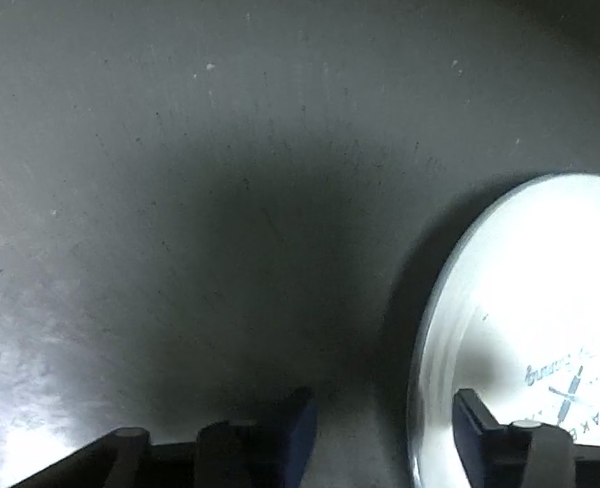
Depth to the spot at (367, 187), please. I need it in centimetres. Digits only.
18.1
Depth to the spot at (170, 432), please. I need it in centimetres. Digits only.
14.7
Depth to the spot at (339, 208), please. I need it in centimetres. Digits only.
17.7
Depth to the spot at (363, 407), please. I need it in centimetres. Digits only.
16.3
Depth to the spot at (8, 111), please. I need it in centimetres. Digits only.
15.7
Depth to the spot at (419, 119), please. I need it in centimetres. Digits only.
19.3
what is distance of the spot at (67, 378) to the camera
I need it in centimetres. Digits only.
14.4
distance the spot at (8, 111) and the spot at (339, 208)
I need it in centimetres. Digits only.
12.3
